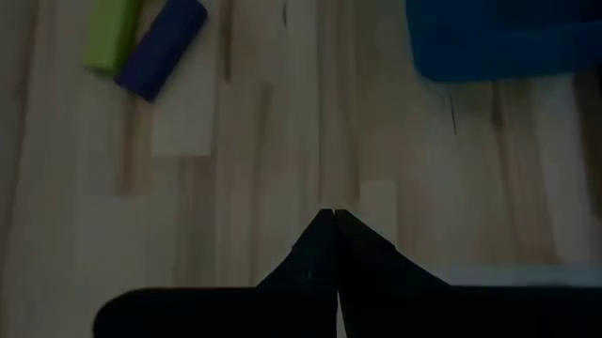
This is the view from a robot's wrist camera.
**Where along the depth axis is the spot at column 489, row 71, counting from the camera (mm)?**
Looks like 153 mm.

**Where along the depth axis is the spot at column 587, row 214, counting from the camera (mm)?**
Looks like 172 mm.

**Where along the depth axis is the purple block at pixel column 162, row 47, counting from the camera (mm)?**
Looks like 193 mm.

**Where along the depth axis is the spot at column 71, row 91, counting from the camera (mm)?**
Looks like 208 mm.

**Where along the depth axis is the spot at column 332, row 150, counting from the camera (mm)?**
Looks like 189 mm.

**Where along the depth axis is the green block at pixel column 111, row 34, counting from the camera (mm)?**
Looks like 197 mm.

